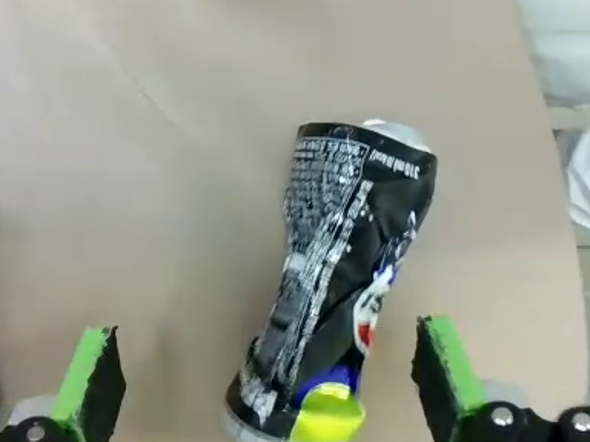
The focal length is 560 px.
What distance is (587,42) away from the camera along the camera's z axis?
0.268 m

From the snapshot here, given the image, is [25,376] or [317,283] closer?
[317,283]

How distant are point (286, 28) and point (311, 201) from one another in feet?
0.276

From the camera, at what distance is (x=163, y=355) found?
234 mm

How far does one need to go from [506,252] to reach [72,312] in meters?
0.208

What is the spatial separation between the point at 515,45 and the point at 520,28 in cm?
1.0

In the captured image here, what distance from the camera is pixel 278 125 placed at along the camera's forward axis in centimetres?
23.7

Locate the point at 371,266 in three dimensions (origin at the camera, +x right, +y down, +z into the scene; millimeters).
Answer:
(28, 17, 200)

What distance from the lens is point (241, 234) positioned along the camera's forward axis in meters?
0.237

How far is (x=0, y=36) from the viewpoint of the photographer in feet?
0.675

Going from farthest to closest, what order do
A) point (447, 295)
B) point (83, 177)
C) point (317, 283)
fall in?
point (447, 295), point (83, 177), point (317, 283)

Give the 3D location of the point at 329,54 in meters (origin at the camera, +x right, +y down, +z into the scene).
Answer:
(0.016, -0.074, 0.240)

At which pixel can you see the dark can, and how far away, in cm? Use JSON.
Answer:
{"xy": [335, 289], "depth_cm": 19.8}

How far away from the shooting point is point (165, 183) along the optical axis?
0.748ft

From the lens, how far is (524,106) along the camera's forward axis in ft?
0.870

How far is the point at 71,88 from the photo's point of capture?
215 millimetres

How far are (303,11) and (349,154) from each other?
0.276 feet

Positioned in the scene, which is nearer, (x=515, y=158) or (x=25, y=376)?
(x=25, y=376)
